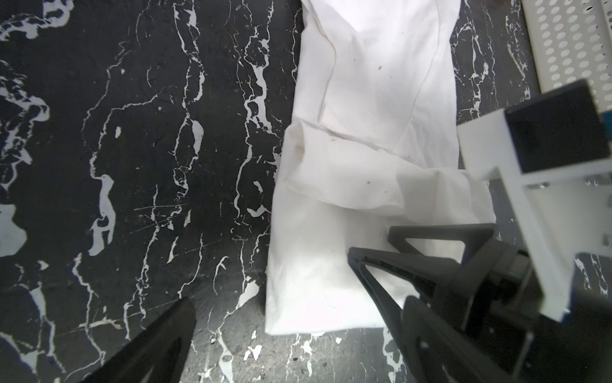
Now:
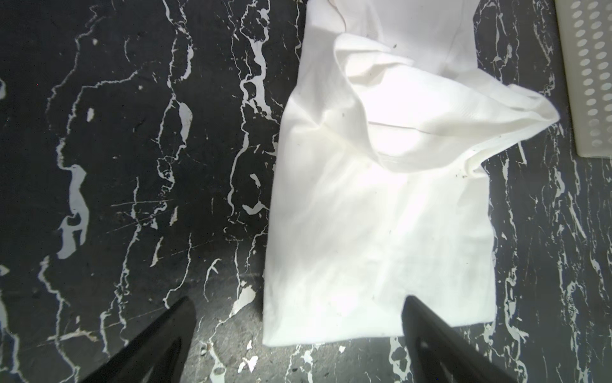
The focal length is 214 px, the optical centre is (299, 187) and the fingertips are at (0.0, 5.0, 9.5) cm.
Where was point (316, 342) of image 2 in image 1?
[315, 333]
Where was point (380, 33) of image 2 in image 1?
[365, 58]
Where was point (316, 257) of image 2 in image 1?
[313, 255]
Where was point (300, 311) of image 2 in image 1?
[299, 303]
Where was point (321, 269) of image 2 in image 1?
[318, 266]
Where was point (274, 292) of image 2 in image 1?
[275, 286]
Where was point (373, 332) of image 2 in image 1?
[366, 323]
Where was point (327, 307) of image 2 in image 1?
[323, 300]
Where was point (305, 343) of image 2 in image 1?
[304, 333]
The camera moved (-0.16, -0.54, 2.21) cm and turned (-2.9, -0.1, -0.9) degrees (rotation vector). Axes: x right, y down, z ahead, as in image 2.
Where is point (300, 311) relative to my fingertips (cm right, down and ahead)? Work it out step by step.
Match in image 1: (299, 303)
Lens distortion: small
Without the rotation = (299, 303) rotated by (2.9, 0.1, 0.9) degrees = (298, 289)
Parallax in y = 289 - 311 = -22 px
Pixels from centre = 289 - 187 = 102 px
Depth = (focal length · move down - pixels from centre · move ahead) / parallax = (214 · (-0.54) - 102 · 2.21) / (-22) = (-115.56 - 225.42) / (-22) = -340.98 / (-22) = 15.5 cm
Right of the camera ≈ 0.1 cm
Down from the camera ≈ 8.4 cm
Offset = (right, down, depth) - fingertips = (0.1, 8.4, 15.5) - (0.0, 5.0, 9.5) = (0.1, 3.4, 6.0) cm
Would closing now pinch that exact spot? no
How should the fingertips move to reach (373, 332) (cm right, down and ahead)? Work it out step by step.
Match in image 1: (366, 323)
Lens distortion: small
Without the rotation = (366, 323) rotated by (2.9, 0.1, 0.9) degrees = (362, 309)
Parallax in y = 309 - 332 = -23 px
Pixels from centre = 309 - 187 = 122 px
Depth = (focal length · move down - pixels from centre · move ahead) / parallax = (214 · (-0.54) - 122 · 2.21) / (-23) = (-115.56 - 269.62) / (-23) = -385.18 / (-23) = 16.7 cm
Right of the camera ≈ 5.8 cm
Down from the camera ≈ 10.6 cm
Offset = (right, down, depth) - fingertips = (5.8, 10.6, 16.7) - (0.0, 5.0, 9.5) = (5.8, 5.6, 7.2) cm
Would closing now pinch that exact spot? no
